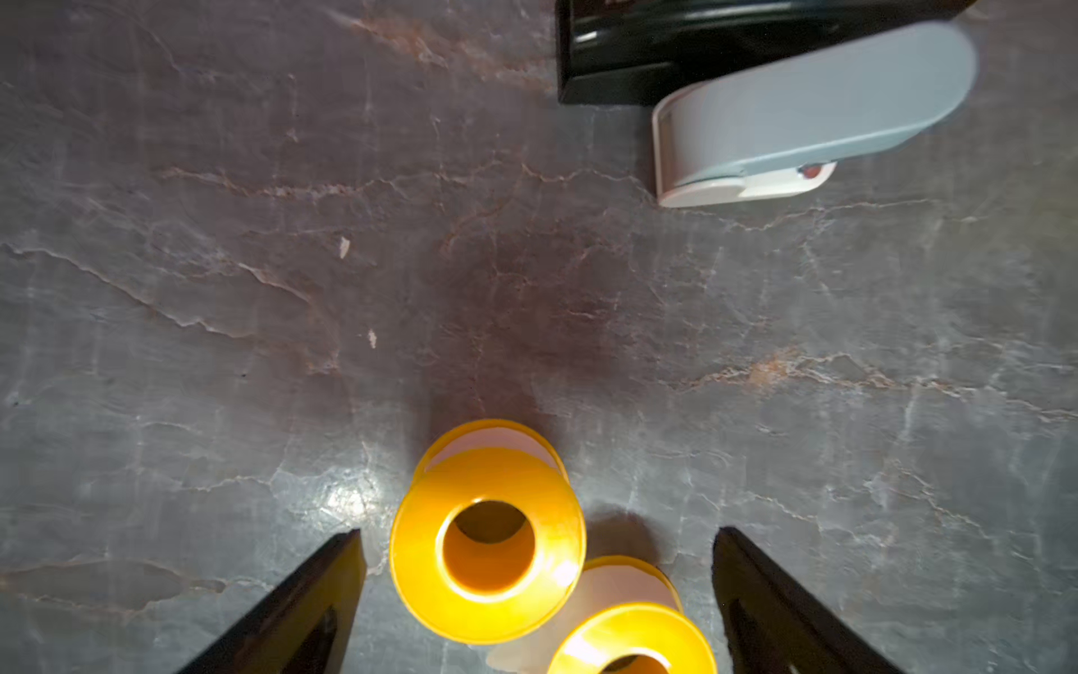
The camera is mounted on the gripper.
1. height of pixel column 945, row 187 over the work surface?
approximately 0.0 centimetres
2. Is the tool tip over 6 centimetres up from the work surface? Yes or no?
no
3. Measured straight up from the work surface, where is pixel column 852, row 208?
approximately 0.0 centimetres
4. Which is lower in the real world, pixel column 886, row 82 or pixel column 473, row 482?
pixel column 473, row 482
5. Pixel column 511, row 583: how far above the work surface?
approximately 2.1 centimetres
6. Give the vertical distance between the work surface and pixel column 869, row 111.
approximately 4.4 centimetres
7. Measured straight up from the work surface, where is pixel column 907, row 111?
approximately 4.7 centimetres
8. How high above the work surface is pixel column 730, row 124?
approximately 3.3 centimetres
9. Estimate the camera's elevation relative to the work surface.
approximately 13.0 centimetres
